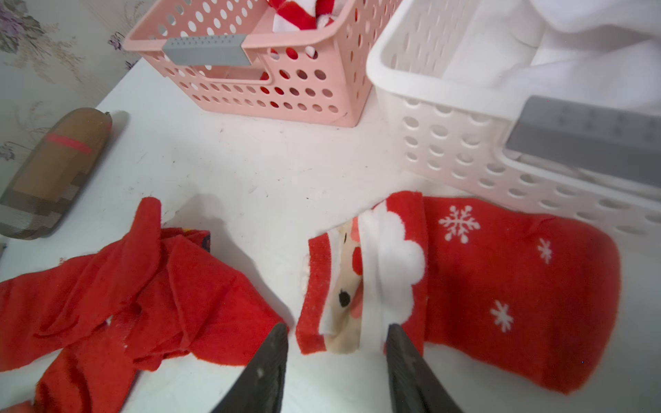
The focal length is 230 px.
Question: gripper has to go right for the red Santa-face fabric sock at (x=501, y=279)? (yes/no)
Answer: Yes.

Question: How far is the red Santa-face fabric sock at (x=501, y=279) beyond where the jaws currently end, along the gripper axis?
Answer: 2.8cm forward.

